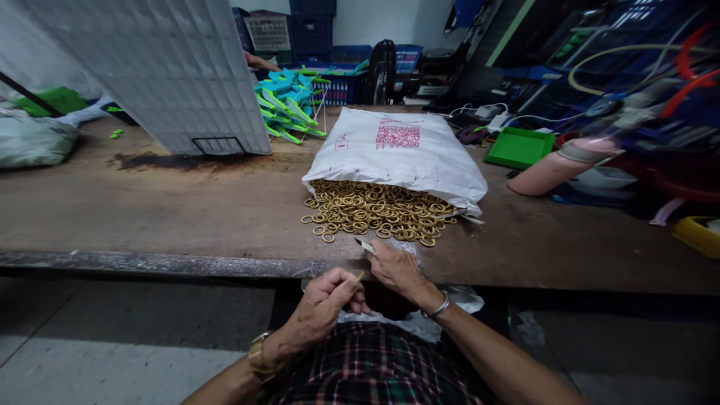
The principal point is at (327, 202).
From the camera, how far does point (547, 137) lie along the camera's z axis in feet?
2.06

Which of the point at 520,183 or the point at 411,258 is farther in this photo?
the point at 520,183

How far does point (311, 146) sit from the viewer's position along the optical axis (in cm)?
69.4

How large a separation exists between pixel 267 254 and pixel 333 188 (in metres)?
0.26

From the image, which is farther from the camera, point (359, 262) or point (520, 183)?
point (520, 183)

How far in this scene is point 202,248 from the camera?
1.250 feet

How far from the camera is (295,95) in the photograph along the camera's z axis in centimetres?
70.8

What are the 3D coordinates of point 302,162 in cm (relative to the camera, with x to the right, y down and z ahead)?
(-9.0, -18.7, 61.9)

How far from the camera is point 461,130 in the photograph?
2.339 ft

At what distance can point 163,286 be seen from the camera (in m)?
0.94

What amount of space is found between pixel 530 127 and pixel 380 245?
3.262ft

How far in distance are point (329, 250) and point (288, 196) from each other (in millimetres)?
227

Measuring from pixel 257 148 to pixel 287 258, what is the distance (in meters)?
0.52

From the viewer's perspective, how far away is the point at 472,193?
41.9 centimetres

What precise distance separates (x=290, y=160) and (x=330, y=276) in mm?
537

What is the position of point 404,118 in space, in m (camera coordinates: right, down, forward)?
(0.371, -0.534, 0.842)

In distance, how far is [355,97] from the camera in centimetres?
122.8

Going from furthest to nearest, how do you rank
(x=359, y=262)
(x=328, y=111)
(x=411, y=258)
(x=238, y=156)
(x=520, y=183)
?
(x=328, y=111)
(x=238, y=156)
(x=520, y=183)
(x=359, y=262)
(x=411, y=258)

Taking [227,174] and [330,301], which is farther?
[227,174]

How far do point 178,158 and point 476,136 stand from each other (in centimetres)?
113.4

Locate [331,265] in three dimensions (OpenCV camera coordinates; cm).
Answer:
(0.7, 16.8, 34.7)

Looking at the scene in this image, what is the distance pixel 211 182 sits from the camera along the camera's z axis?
1.783 ft

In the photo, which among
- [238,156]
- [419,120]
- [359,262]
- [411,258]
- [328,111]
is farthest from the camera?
[328,111]
